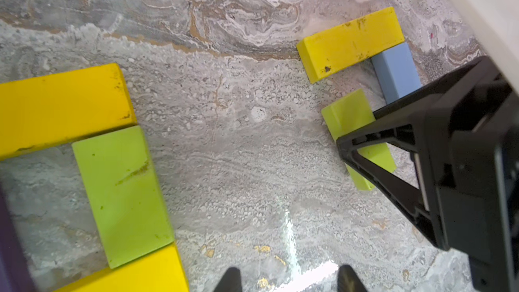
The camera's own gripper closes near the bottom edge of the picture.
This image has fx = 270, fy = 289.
the light-blue block located at (393, 61) offset from the jaw tips along pointing direction: 15 cm
finger alignment to the light-blue block located at (393, 61): right 8 cm, up 4 cm
